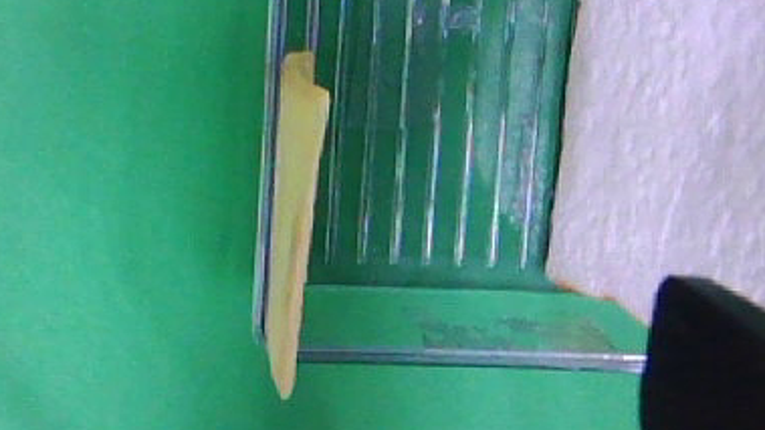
How far into the scene is the bread slice at (729, 114), counting from the camera? Round it.
=> about 25 cm
sideways move needed to align with the bread slice at (729, 114)? Round it.
=> 12 cm right
